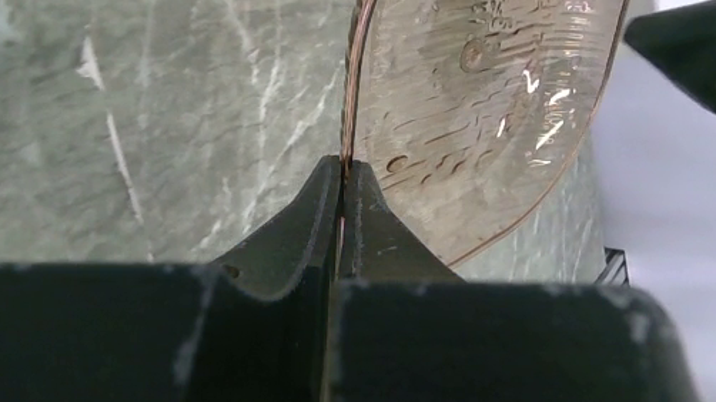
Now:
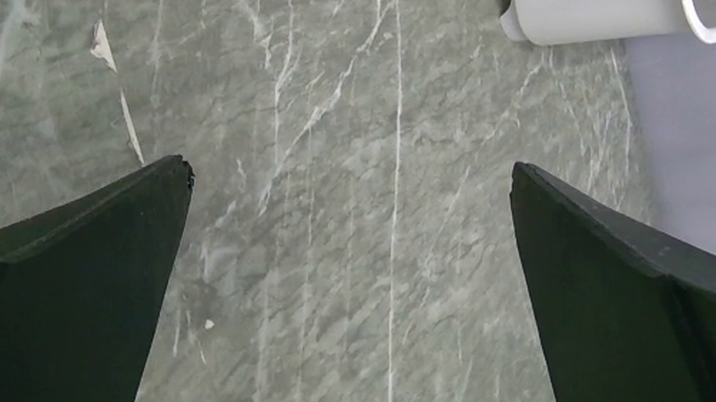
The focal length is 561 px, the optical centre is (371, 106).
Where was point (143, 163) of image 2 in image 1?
[130, 186]
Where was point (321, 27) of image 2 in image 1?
[307, 40]
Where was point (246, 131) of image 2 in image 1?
[232, 149]
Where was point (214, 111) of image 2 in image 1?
[201, 130]
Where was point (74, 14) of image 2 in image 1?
[61, 31]
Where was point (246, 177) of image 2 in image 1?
[231, 195]
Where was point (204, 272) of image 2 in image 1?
hidden
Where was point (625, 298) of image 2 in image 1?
on the gripper
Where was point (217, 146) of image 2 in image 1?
[204, 164]
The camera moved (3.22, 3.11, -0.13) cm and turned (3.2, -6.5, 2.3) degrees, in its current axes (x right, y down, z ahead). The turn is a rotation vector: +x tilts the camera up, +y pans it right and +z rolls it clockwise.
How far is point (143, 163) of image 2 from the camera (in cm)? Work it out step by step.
Match in image 1: (130, 186)
Lens distortion: small
With the camera's turn undone = (130, 186) rotated by (-3.2, 6.5, -2.3) degrees = (204, 222)
Parallax in x = 204 - 143 = 61 px
Pixels from centre = 204 - 371 = -167 px
Depth = (focal length * move right - pixels from centre * move ahead) / parallax = (561 * 3.22 - (-167) * (-0.13)) / 61 = (1806.42 - 21.71) / 61 = 1784.71 / 61 = 29.3 cm
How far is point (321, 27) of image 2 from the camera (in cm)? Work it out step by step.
Match in image 1: (307, 40)
Lens distortion: small
With the camera's turn undone = (307, 40) rotated by (-3.2, 6.5, -2.3) degrees = (369, 73)
Parallax in x = 369 - 321 = 48 px
Pixels from centre = 369 - 371 = -2 px
Depth = (focal length * move right - pixels from centre * move ahead) / parallax = (561 * 3.22 - (-2) * (-0.13)) / 48 = (1806.42 - 0.26) / 48 = 1806.16 / 48 = 37.6 cm
